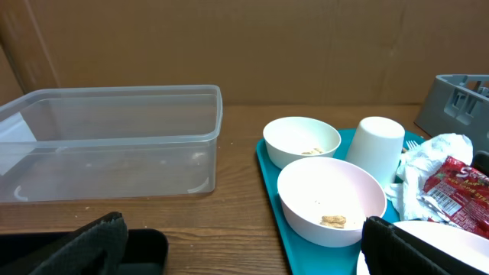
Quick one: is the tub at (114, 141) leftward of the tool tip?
yes
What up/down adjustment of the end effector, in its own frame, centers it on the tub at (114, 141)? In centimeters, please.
down 5.4 centimeters
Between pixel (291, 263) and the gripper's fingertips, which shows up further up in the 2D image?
the gripper's fingertips
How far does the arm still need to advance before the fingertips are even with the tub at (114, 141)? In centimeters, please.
about 17.8 centimeters
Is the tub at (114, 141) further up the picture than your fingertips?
yes
